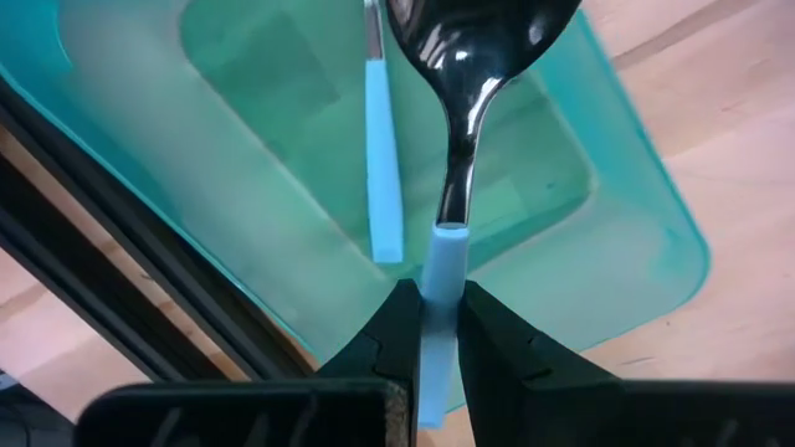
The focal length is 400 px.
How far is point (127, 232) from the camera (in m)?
0.184
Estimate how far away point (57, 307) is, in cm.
22.3
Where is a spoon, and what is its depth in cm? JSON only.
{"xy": [470, 41], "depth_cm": 7.9}
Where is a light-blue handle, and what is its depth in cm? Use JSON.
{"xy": [385, 200], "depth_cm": 17.3}
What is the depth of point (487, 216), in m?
0.186
